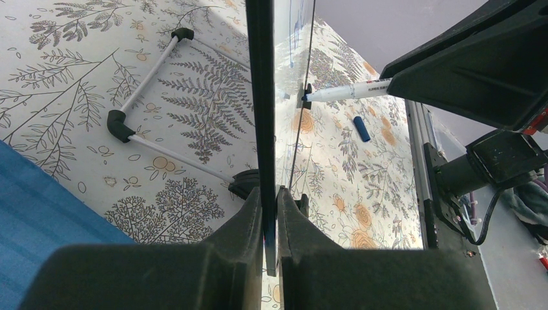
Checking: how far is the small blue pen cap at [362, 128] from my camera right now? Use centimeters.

The camera is 43.7 cm from the small blue pen cap at [362, 128].

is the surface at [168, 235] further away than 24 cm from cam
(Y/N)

N.

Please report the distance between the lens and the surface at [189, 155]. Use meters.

About 0.228 m.

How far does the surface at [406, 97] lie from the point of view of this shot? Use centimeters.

The depth is 17.4 cm.

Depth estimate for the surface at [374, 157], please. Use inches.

Around 16.7 in.

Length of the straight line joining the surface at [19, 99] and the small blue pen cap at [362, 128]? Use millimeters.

Approximately 398 mm.

